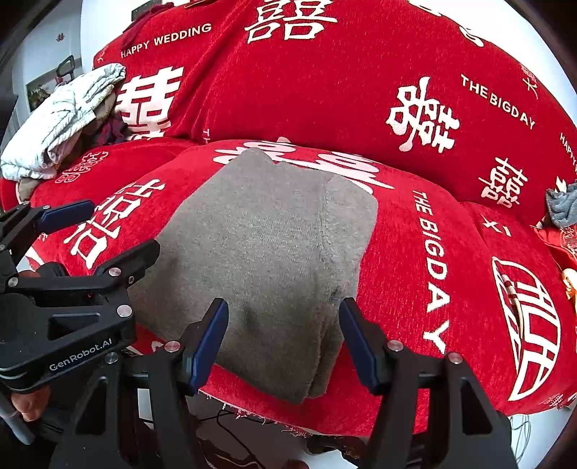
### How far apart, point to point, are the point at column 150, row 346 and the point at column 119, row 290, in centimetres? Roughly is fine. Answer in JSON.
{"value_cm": 18}

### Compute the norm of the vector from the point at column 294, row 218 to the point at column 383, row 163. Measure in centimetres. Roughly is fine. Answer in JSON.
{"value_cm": 42}

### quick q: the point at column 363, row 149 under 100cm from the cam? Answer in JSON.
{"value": true}

